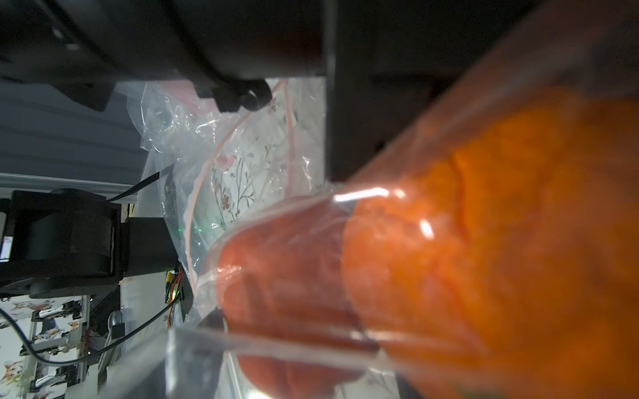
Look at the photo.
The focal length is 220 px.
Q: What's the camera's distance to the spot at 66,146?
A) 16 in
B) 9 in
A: A)
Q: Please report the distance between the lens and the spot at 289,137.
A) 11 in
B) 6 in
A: B)
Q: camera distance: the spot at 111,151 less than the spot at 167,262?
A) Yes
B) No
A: B)
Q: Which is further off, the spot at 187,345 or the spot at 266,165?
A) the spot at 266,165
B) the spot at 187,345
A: A)
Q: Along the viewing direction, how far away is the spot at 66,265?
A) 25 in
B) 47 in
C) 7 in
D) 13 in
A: C)
